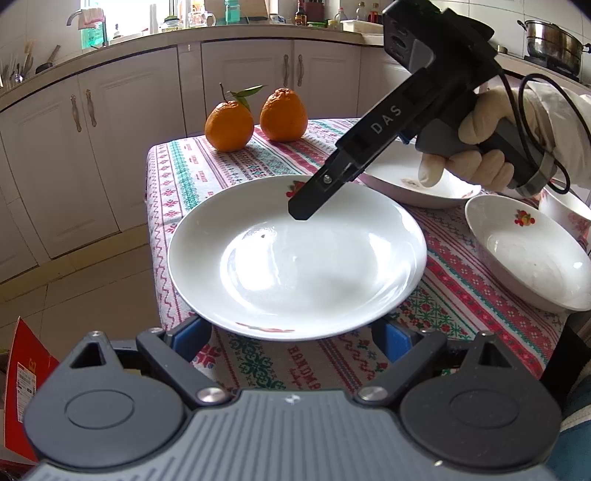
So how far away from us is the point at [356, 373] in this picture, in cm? 14.2cm
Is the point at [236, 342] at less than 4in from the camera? No
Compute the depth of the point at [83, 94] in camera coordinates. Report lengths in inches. 24.4in
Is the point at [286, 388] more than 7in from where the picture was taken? No
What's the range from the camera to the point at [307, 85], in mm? 1050mm
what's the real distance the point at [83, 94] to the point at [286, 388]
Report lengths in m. 1.047m
